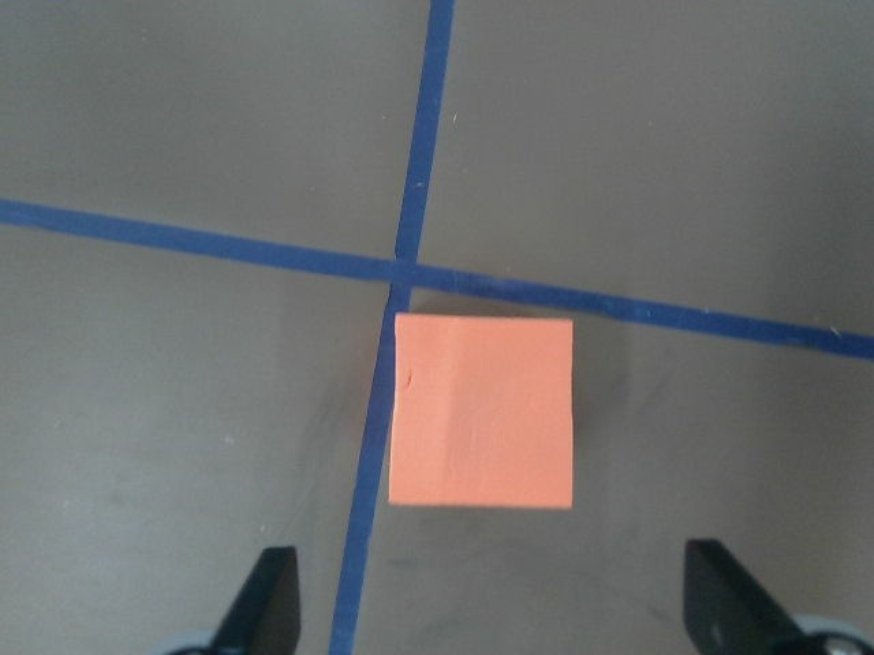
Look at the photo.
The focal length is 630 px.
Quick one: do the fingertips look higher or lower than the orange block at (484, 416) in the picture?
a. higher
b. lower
b.
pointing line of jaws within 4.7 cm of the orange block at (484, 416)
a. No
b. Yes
b.
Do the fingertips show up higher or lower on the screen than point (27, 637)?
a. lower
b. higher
b.
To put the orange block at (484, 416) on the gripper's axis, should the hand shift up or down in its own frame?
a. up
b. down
a.
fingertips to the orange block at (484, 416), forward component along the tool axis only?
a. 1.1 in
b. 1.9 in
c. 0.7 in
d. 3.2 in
b.
